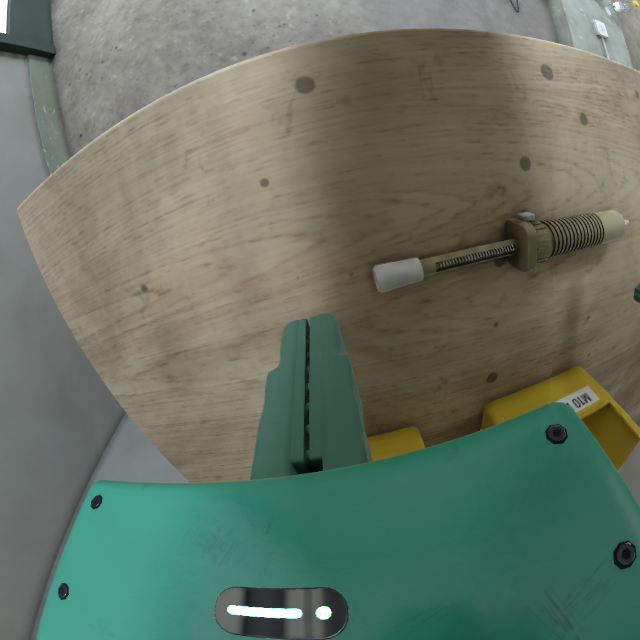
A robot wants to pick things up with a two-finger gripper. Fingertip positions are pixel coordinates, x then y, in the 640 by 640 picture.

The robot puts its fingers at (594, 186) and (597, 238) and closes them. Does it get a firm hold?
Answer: No

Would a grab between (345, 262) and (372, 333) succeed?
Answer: No

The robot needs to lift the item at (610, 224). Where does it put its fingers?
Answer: [[516, 195], [521, 273]]

